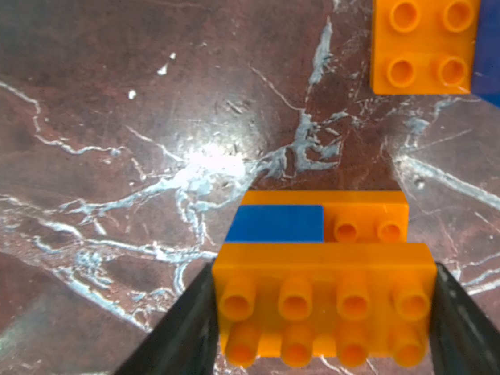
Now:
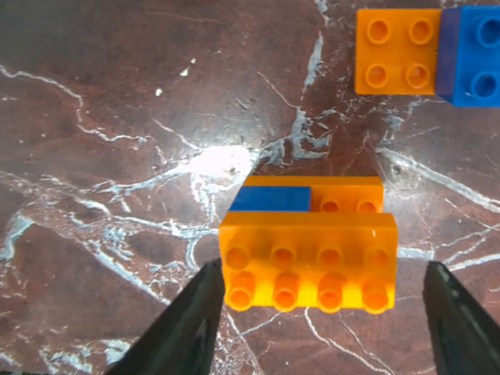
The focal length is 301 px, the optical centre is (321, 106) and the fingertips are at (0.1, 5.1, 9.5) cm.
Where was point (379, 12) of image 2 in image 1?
out of view
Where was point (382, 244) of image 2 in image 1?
[418, 286]
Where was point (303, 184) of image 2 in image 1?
[312, 202]
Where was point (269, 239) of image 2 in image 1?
[277, 278]
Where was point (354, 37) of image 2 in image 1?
[372, 24]
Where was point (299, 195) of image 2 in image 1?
[310, 220]
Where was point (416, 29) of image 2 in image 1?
[452, 13]
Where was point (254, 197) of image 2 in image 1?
[256, 223]
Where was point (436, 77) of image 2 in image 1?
[474, 72]
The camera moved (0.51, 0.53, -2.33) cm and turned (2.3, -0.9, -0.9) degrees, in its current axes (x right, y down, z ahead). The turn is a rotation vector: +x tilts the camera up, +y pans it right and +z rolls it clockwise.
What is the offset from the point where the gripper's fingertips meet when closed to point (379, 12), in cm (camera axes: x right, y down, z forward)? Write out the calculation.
Same point in image 1: out of view, so can't triangulate
Depth by eye ≈ 11.7 cm
Right of the camera ≈ 2.2 cm
Down from the camera ≈ -3.4 cm
Offset = (right, down, depth) - fingertips = (2.2, -3.4, 11.7) - (0.1, 5.1, 9.5) = (2.1, -8.5, 2.2) cm
Between the fingers? no
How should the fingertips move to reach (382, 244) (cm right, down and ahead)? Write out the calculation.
Same point in image 1: (418, 286)
Lens distortion: small
Without the rotation = (418, 286) rotated by (-2.3, 0.9, 0.9) degrees = (423, 305)
Parallax in y = 305 - 244 = 61 px
Pixels from centre = 305 - 106 = 199 px
Depth = (focal length * move down - pixels from centre * move ahead) / parallax = (301 * 0.53 - 199 * (-2.33)) / 61 = (159.53 - (-463.67)) / 61 = 623.2 / 61 = 10.2 cm
Right of the camera ≈ 2.1 cm
Down from the camera ≈ 4.4 cm
Offset = (right, down, depth) - fingertips = (2.1, 4.4, 10.2) - (0.1, 5.1, 9.5) = (2.0, -0.7, 0.7) cm
Between the fingers? maybe
